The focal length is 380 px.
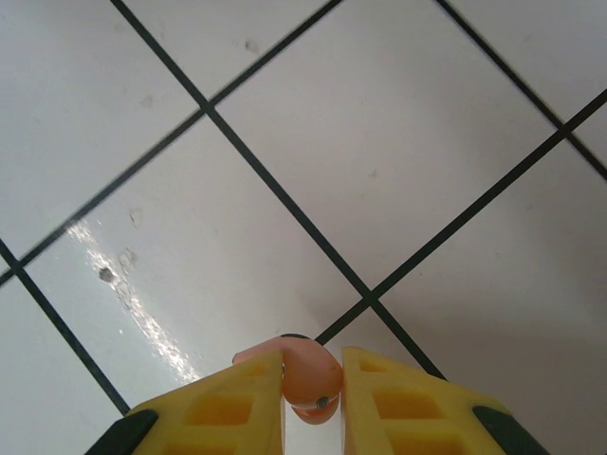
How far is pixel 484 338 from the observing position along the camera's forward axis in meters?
0.140

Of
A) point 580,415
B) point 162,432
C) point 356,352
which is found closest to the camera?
point 162,432

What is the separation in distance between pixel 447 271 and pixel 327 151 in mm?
65

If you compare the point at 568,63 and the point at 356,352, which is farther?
the point at 568,63

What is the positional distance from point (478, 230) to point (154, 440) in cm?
12.9

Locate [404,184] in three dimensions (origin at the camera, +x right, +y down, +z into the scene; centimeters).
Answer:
(3.9, -1.8, 14.6)

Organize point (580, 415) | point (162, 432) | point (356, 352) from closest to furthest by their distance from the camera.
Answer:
point (162, 432) < point (356, 352) < point (580, 415)

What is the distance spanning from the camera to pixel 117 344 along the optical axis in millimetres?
145

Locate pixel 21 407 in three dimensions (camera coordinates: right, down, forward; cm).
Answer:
(-11.0, 6.9, 14.5)

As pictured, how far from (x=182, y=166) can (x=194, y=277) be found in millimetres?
44

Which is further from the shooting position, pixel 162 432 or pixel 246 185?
pixel 246 185

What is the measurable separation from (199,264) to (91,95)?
8.4cm

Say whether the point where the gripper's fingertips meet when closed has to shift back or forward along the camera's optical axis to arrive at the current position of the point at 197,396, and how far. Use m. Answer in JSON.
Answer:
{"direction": "back", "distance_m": 0.024}

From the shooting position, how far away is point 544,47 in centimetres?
14.7

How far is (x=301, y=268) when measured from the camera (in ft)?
0.475

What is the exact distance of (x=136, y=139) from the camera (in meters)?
0.151

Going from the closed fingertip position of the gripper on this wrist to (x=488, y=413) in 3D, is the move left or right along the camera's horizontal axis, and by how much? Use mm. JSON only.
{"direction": "right", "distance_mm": 28}

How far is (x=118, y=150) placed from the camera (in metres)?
0.151

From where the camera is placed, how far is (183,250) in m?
0.147

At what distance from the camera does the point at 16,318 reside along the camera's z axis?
14.8cm

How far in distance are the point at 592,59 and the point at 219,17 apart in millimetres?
150

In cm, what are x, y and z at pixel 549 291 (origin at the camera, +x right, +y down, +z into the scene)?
(9.3, 2.3, 14.1)

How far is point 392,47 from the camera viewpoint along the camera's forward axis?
15.0 centimetres

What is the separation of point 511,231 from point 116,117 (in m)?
0.164

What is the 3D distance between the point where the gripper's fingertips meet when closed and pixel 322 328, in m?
0.050

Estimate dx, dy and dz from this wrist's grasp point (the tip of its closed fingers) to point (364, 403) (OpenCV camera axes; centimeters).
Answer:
(0.9, -0.5, -2.9)

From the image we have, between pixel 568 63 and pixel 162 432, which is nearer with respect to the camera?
pixel 162 432
